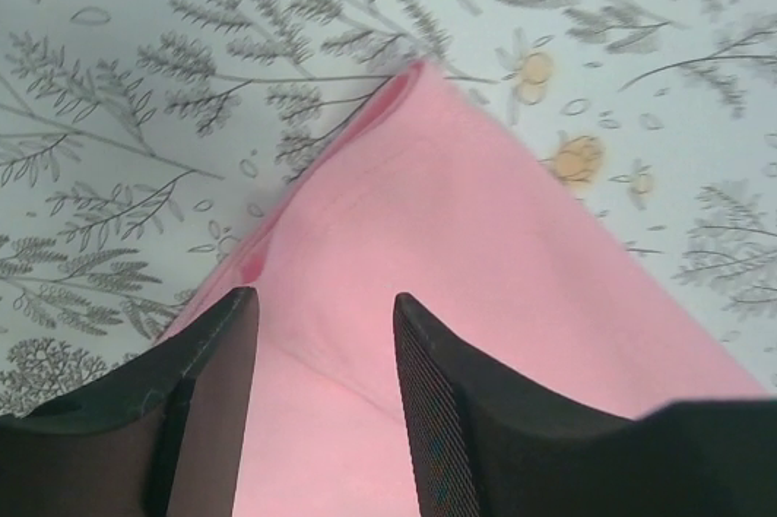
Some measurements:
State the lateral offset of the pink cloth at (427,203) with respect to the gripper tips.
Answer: Right: 3.8cm
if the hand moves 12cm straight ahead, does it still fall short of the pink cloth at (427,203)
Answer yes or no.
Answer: No
